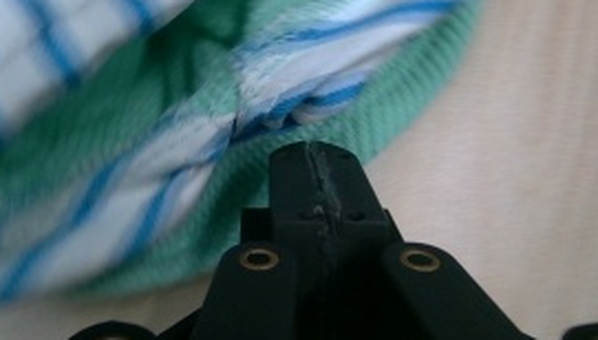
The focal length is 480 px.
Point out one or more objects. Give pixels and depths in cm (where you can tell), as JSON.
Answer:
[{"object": "striped cloth", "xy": [23, 32]}, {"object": "green cloth", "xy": [351, 120], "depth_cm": 10.2}]

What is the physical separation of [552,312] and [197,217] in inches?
3.49

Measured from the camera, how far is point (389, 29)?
108mm

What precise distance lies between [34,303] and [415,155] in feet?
0.299

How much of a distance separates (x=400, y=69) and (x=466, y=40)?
0.089ft

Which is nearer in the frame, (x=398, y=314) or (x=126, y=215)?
(x=398, y=314)

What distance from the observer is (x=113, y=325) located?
6.1 cm

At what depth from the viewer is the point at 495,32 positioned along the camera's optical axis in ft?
0.449

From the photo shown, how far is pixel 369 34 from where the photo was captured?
0.347 ft

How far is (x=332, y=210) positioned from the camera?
0.081 meters

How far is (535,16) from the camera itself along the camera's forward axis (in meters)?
0.140

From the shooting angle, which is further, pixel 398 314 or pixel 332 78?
pixel 332 78

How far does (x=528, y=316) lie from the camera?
0.390ft

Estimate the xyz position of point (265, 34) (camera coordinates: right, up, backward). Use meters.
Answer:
(-0.007, 0.030, -0.104)

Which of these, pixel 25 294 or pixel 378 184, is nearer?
pixel 25 294

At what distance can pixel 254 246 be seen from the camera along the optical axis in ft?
0.242

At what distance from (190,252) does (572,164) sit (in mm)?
102

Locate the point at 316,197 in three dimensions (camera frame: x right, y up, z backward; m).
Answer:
(0.003, -0.005, -0.084)
